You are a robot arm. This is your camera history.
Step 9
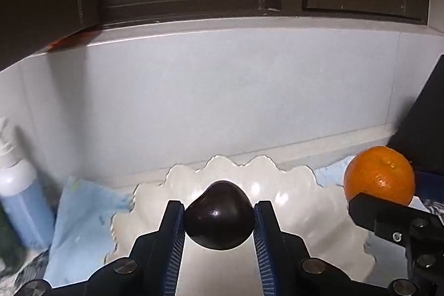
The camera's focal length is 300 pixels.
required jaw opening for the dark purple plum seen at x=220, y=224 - 0.028 m
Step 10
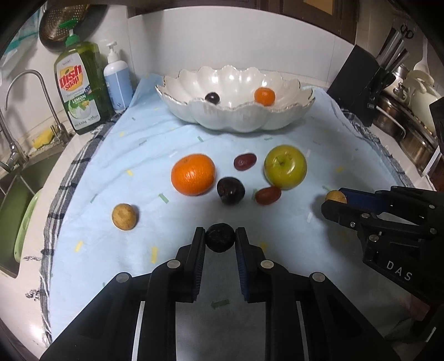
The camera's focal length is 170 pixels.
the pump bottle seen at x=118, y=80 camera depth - 0.267 m
